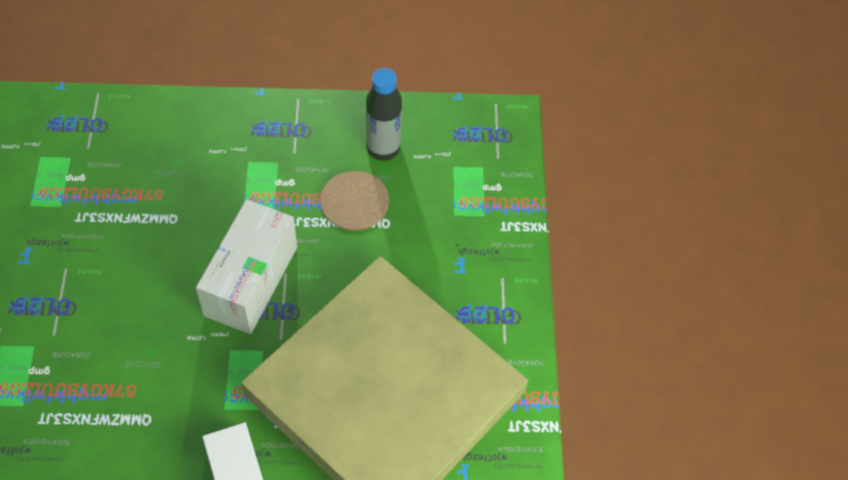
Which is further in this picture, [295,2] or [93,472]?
[295,2]

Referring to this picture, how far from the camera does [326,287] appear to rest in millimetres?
1405

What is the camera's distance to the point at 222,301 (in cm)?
131.6

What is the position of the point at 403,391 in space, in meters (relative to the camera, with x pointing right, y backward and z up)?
(-0.024, -1.295, -0.175)

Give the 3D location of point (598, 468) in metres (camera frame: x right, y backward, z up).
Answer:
(0.339, -2.179, -0.444)

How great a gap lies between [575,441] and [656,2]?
117.8 cm

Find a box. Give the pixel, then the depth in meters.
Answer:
[247,266], 1.329 meters

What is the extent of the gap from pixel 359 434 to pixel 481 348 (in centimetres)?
17.8

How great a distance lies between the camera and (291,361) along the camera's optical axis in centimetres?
130.9

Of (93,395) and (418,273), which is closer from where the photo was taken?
(93,395)

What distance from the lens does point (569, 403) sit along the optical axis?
224.4 centimetres

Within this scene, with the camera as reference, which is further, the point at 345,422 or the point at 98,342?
the point at 98,342

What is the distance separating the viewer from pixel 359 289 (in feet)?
4.46

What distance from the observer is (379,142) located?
1.47 metres

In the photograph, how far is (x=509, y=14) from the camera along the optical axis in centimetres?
274.9

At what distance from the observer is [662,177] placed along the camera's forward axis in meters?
2.53

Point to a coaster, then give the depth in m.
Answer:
(354, 200), 1.466 m

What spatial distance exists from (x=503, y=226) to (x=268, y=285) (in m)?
0.32

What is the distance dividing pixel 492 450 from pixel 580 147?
4.461 ft
